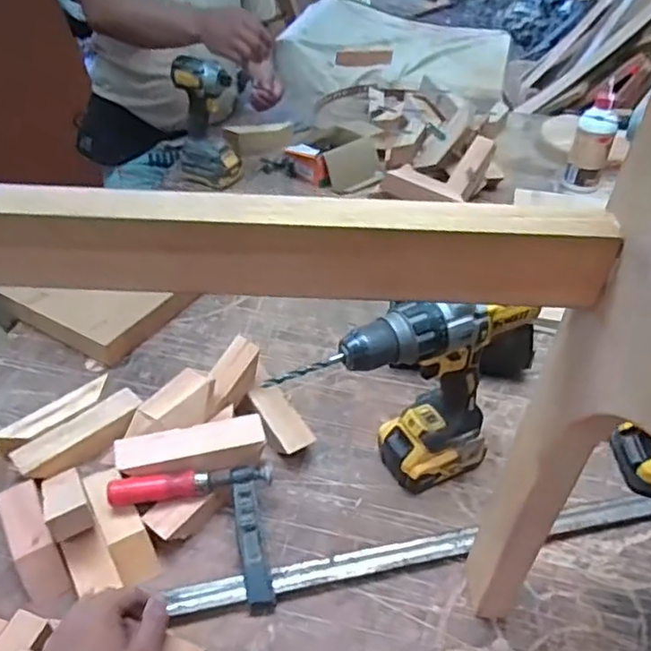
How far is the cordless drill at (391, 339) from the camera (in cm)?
65.9
